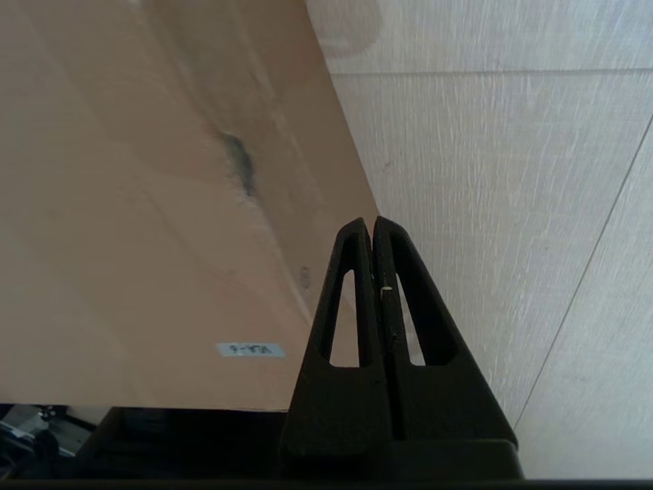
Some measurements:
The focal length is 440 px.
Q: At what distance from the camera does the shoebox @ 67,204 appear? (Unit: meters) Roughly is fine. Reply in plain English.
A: From where the picture was taken, the shoebox @ 67,204 is about 0.20 meters away.
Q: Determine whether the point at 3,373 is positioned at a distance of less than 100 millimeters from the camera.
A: No.
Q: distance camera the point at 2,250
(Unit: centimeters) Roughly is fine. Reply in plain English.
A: The camera sees the point at 2,250 at a depth of 23 centimeters.
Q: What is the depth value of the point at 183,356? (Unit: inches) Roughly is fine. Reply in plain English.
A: The z-distance from the camera to the point at 183,356 is 10 inches.
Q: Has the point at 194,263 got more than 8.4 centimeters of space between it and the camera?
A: Yes.
